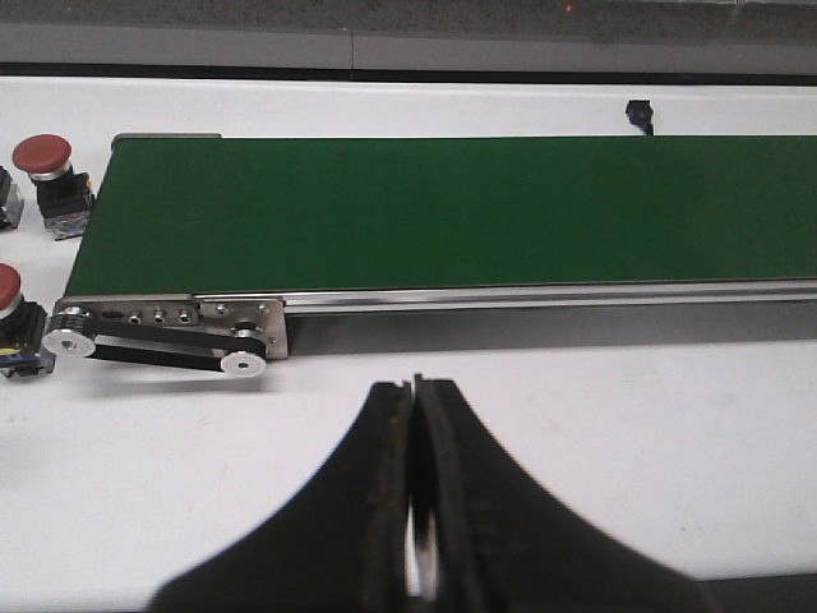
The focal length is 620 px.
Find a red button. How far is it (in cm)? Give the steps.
Pixel: (41, 153)
Endpoints: (13, 153), (69, 153)
Size in the image = 69 - 13 = 56 px
Physical size ≈ 3.7 cm
Distance from the camera = focal length × physical size / size in the image = 620 × 3.7 / 56 = 41.0 cm
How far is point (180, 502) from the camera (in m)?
0.37
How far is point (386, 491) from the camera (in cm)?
7.9
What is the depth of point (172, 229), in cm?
41.1
